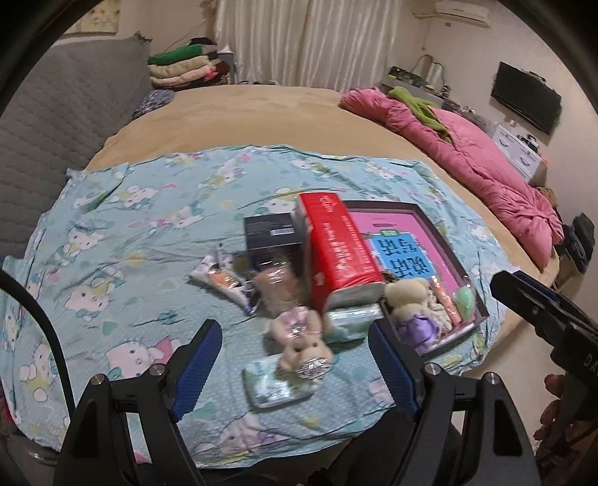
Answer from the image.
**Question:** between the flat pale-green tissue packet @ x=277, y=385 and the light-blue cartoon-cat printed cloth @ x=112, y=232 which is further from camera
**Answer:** The light-blue cartoon-cat printed cloth is the more distant one.

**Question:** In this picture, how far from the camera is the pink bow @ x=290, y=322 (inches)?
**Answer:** It's about 10.5 in away.

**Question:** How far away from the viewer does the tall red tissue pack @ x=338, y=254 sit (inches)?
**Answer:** About 10.7 in from the camera.

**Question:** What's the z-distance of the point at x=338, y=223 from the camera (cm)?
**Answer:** Close to 30.8 cm.

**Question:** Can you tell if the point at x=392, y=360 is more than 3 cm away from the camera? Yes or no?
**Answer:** yes

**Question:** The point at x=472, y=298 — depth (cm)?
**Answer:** 30.5 cm from the camera.

